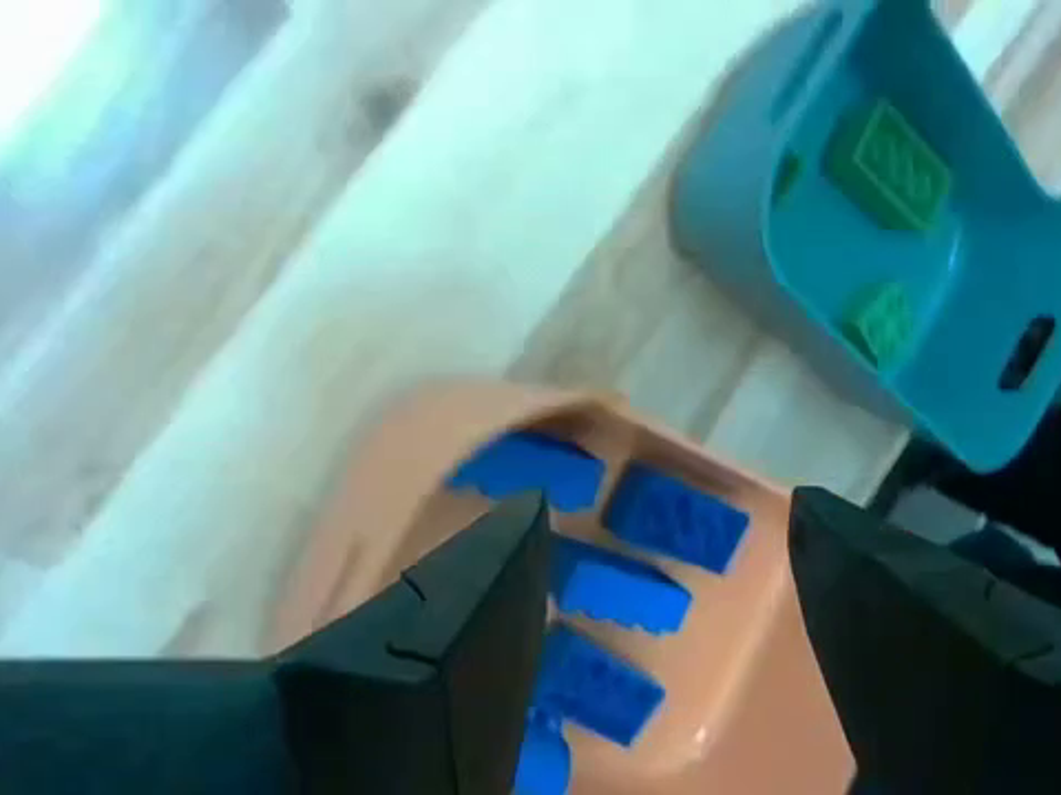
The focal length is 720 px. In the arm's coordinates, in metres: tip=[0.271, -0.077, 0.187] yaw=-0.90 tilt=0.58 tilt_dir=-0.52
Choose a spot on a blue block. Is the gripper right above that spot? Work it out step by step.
Blue block: pixel (666, 517)
Where the gripper would land: (378, 396)
Error right in the picture ≈ 0.116 m
Error up in the picture ≈ -0.059 m
Picture right, in the arm's axes = (cos(yaw), sin(yaw)) = (cos(-0.90), sin(-0.90)) = (0.622, -0.783)
Picture up, in the arm's axes = (-sin(yaw), cos(yaw)) = (0.783, 0.622)
Move = error right × picture right + error up × picture up = 0.116 × (0.622, -0.783) + (-0.059) × (0.783, 0.622) = (0.026, -0.128) m
New position = tip + move = (0.271, -0.077) + (0.026, -0.128) = (0.297, -0.205) m
Distance to move = √(0.026² + (-0.128)²) = 0.131 m
Lined up (within 0.02 m)? 0.131 ≥ 0.02, so no
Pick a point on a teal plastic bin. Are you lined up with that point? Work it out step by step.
Teal plastic bin: pixel (867, 217)
Where the gripper would land: (378, 396)
Error right in the picture ≈ 0.236 m
Error up in the picture ≈ 0.075 m
Picture right, in the arm's axes = (cos(yaw), sin(yaw)) = (cos(-0.90), sin(-0.90)) = (0.622, -0.783)
Picture up, in the arm's axes = (-sin(yaw), cos(yaw)) = (0.783, 0.622)
Move = error right × picture right + error up × picture up = 0.236 × (0.622, -0.783) + 0.075 × (0.783, 0.622) = (0.206, -0.138) m
New position = tip + move = (0.271, -0.077) + (0.206, -0.138) = (0.477, -0.215) m
Distance to move = √(0.206² + (-0.138)²) = 0.248 m
Lined up (within 0.02 m)? 0.248 ≥ 0.02, so no
